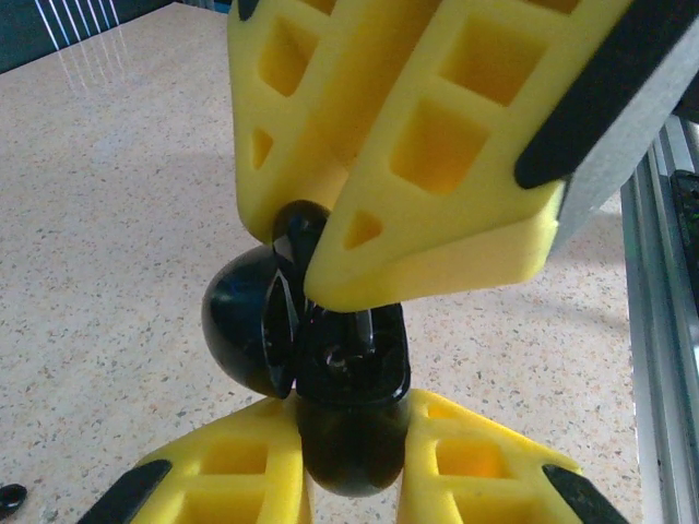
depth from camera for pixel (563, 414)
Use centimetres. 26.0
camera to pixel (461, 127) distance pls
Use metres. 0.052
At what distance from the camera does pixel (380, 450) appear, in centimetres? 6.8
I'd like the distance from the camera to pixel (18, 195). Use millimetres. 361
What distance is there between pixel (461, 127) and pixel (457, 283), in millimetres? 23
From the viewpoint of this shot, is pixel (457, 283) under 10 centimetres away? yes
